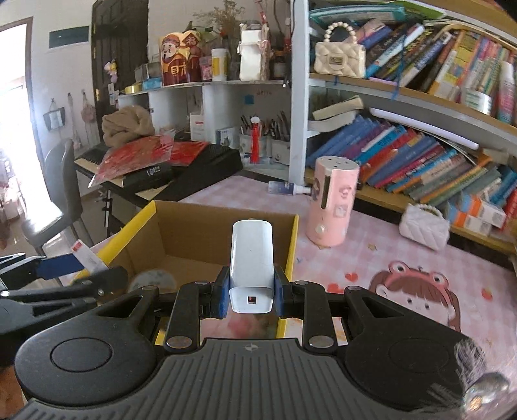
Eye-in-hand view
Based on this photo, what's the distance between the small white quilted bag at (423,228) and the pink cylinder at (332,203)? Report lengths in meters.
approx. 0.237 m

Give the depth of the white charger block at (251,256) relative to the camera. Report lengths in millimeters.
approx. 127 mm

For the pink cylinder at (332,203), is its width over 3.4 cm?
yes

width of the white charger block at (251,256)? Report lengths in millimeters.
approx. 23 mm

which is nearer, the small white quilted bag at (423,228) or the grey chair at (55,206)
the small white quilted bag

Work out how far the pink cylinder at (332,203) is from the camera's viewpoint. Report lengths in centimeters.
approx. 41.0 cm

